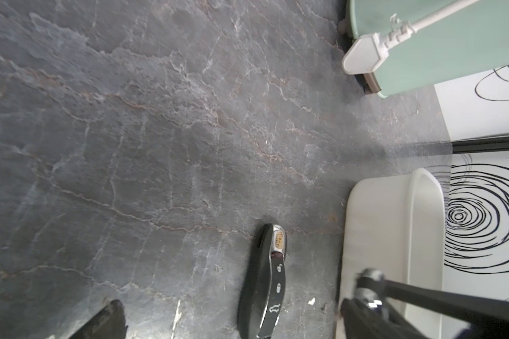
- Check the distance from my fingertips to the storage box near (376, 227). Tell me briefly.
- Close to 19.4 cm.
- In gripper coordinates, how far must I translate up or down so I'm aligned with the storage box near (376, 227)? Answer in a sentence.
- The gripper should go 5.5 cm down.
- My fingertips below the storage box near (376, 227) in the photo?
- Yes.
